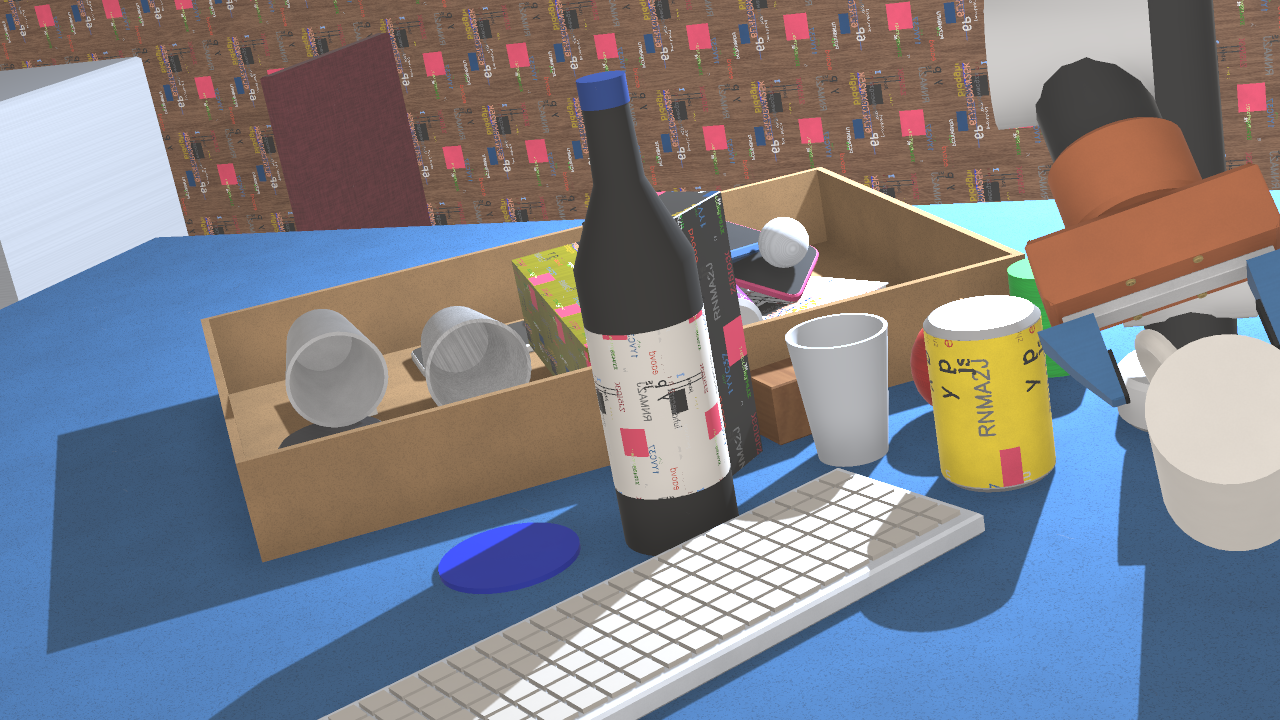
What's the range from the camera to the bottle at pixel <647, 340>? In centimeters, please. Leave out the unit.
106.1

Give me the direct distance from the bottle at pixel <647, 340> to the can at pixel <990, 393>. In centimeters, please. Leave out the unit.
21.8

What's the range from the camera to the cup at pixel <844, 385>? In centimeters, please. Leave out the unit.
116.5

